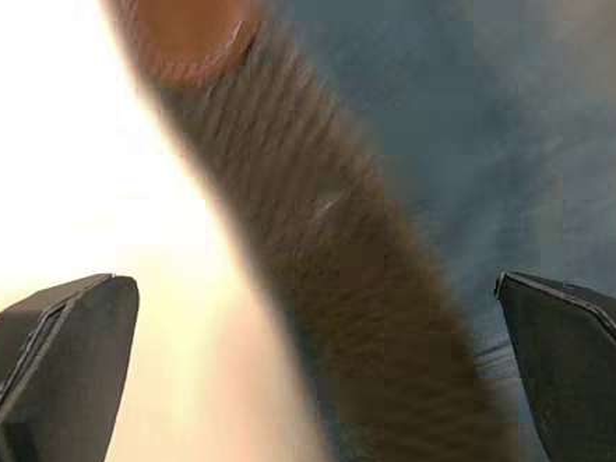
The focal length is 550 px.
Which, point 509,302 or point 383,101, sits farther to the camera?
point 383,101

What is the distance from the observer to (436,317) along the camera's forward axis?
112 mm

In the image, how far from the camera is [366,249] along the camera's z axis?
0.117 metres

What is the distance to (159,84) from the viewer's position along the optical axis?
0.128 metres

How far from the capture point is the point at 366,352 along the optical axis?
0.116 m

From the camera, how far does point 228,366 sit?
0.113 m

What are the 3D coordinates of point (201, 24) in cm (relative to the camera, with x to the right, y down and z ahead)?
(-2.4, -4.7, 12.8)

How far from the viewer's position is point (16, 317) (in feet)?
0.233

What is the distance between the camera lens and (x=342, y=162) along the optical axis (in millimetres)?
120

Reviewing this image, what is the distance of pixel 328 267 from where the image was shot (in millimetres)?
119

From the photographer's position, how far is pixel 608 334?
0.071m

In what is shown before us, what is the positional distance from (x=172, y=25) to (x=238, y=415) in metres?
0.088

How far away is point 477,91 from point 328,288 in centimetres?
6.7

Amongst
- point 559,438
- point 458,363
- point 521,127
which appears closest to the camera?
point 559,438

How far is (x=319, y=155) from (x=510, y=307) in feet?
0.168

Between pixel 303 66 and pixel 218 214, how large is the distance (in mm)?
38

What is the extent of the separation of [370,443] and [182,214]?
6.4 centimetres

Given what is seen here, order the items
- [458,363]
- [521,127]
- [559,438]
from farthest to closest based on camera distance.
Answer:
[521,127]
[458,363]
[559,438]

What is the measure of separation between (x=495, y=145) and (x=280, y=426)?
0.087 metres

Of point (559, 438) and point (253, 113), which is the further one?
point (253, 113)

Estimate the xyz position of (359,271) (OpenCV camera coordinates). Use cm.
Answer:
(1.1, 0.9, 11.7)

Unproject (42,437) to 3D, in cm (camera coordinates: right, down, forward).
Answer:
(-3.0, 2.4, 6.0)
